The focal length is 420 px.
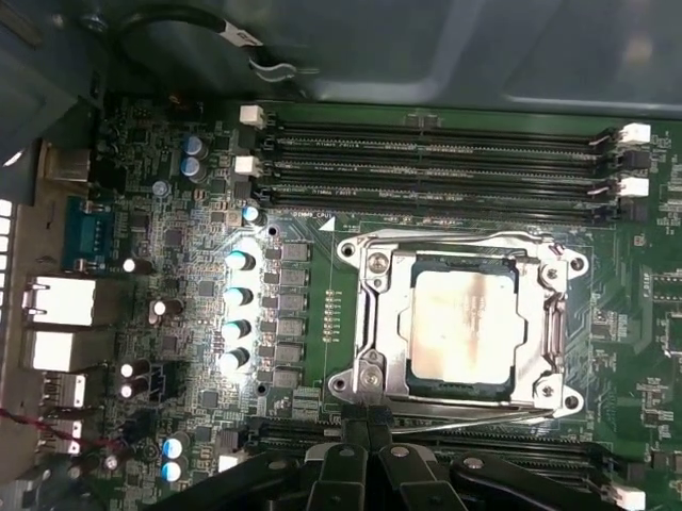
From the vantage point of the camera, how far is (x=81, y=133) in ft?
0.579

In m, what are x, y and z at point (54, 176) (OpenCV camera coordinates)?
(-0.110, -0.032, 0.160)

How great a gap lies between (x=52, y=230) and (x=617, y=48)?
0.212 m

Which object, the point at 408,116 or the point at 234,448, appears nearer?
the point at 234,448

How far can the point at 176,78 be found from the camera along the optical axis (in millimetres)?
168

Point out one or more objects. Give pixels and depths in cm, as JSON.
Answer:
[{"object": "cpu", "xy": [464, 323], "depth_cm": 16.7}, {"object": "socket", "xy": [368, 277], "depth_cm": 17.4}, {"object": "green motherboard", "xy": [204, 320], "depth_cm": 18.0}]

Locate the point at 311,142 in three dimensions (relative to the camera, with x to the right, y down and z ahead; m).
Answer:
(-0.013, -0.051, 0.181)

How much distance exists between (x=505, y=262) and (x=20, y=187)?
0.185 m

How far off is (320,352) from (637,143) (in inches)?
5.90

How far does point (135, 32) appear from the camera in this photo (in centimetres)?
13.4

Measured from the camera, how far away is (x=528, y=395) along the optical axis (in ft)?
0.546

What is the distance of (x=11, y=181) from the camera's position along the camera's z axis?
0.146m

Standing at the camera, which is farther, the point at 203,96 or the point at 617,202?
the point at 203,96

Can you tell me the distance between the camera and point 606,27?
4.84 inches

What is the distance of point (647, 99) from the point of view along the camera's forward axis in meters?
0.164

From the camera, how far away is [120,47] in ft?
0.453

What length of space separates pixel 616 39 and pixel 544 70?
0.024 metres
